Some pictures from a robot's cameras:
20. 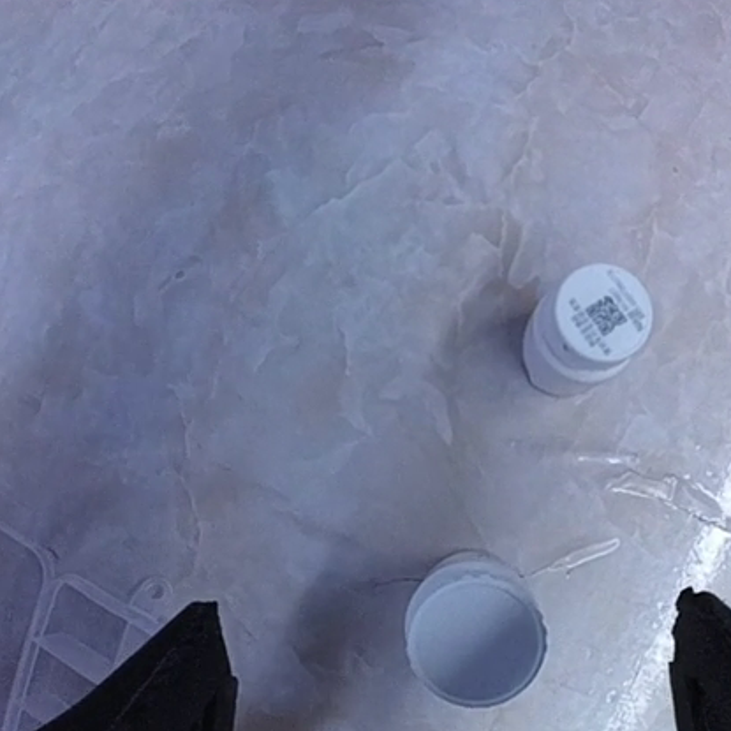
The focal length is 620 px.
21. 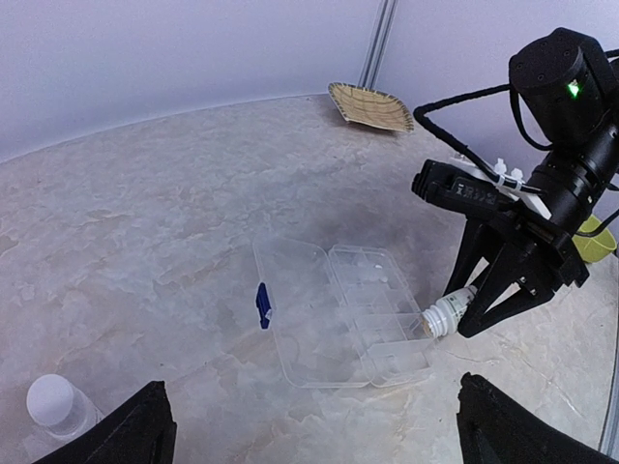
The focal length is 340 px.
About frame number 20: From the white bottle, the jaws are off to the left as seen in the photo.
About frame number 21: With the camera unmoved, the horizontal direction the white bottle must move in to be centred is left.
